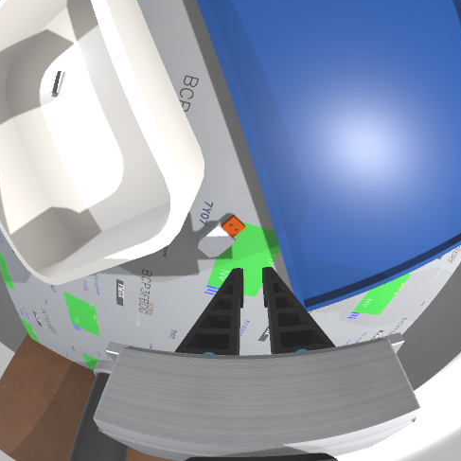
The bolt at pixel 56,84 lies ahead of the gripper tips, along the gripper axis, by 2 cm.
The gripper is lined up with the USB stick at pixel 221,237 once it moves 2 cm left and 1 cm up.
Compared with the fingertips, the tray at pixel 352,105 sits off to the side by 7 cm right.
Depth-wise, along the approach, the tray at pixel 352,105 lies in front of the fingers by 3 cm.
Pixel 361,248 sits 10 cm from the gripper's fingertips.
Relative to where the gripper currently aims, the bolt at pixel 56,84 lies 14 cm left and 13 cm up.
